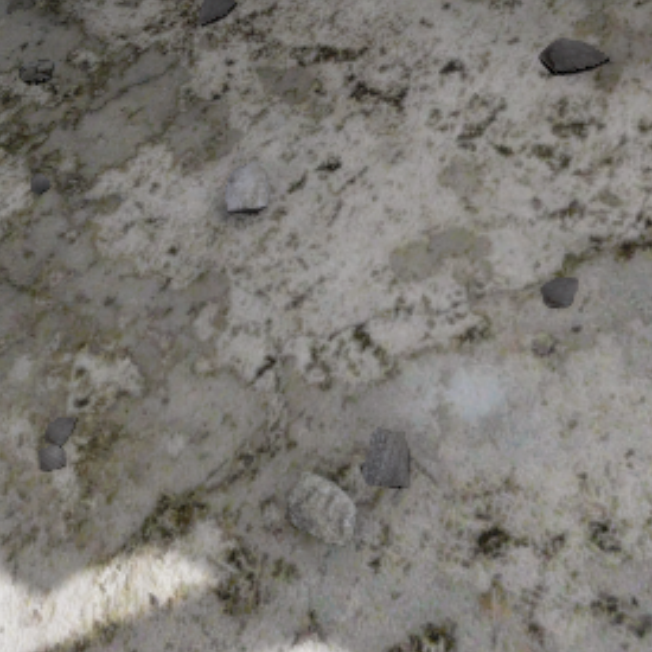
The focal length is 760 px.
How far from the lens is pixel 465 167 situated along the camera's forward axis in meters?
2.57

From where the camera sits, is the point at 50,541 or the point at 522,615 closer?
the point at 522,615

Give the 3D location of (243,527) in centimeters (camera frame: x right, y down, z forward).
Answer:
(-26, 55, 227)

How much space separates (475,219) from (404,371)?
55cm

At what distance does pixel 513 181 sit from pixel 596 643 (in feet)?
4.20

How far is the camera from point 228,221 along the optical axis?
2.64 meters

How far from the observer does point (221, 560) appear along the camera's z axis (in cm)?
224

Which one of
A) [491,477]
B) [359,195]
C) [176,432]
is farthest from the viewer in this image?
[359,195]

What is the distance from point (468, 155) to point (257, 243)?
0.76 meters

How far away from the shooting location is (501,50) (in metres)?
2.71

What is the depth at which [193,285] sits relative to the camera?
101 inches

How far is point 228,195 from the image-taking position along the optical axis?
2.65m

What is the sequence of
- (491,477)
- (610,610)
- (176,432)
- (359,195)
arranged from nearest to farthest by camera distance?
1. (610,610)
2. (491,477)
3. (176,432)
4. (359,195)

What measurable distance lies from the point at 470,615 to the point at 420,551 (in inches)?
7.0

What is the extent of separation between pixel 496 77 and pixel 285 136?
2.49 ft

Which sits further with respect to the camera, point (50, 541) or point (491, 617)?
point (50, 541)

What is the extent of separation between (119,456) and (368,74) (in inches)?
63.4

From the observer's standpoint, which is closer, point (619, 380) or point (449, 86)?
point (619, 380)

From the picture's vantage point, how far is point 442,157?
2.59 metres

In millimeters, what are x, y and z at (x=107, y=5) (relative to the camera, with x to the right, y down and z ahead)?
(-994, -1463, 3175)

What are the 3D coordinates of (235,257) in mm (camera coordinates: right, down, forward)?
(-320, -246, 2586)

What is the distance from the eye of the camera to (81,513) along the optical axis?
2350 millimetres

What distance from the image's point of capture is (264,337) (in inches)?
96.9
